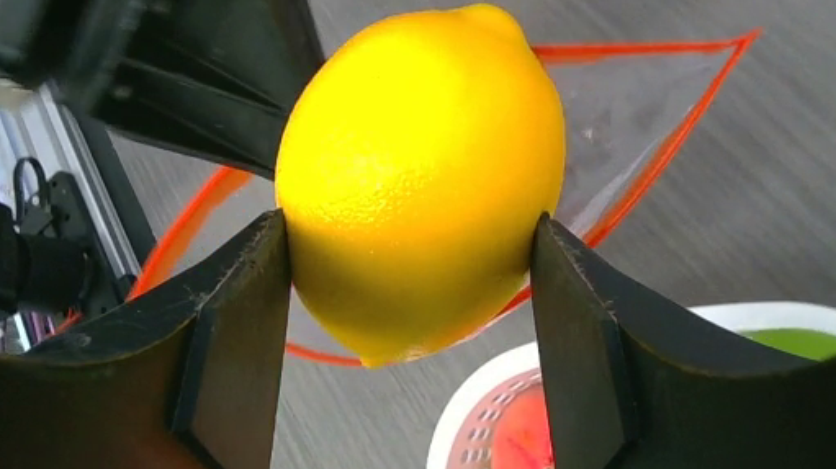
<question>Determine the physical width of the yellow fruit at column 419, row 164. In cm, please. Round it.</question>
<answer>About 6 cm.</answer>
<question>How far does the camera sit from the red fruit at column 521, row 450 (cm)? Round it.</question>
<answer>About 32 cm.</answer>
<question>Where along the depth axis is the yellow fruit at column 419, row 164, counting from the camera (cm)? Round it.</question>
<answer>About 12 cm.</answer>
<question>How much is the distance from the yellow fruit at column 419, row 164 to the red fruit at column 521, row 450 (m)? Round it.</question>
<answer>About 0.25 m.</answer>
